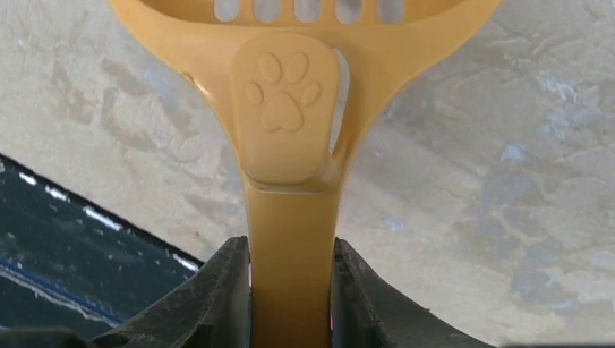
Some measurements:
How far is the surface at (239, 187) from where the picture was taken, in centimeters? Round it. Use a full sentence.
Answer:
Measured from the camera, the surface at (239, 187) is 20 cm away.
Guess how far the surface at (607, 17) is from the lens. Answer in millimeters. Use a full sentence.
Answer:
The surface at (607, 17) sits 153 mm from the camera.
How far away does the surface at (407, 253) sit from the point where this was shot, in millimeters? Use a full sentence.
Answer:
The z-distance from the camera to the surface at (407, 253) is 212 mm.
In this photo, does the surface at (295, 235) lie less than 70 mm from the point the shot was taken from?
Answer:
No
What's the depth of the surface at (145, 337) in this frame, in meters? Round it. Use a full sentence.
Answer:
From the viewpoint of this photo, the surface at (145, 337) is 0.07 m away.
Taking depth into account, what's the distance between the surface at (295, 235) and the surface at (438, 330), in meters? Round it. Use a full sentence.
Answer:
The Euclidean distance from the surface at (295, 235) to the surface at (438, 330) measures 0.04 m.
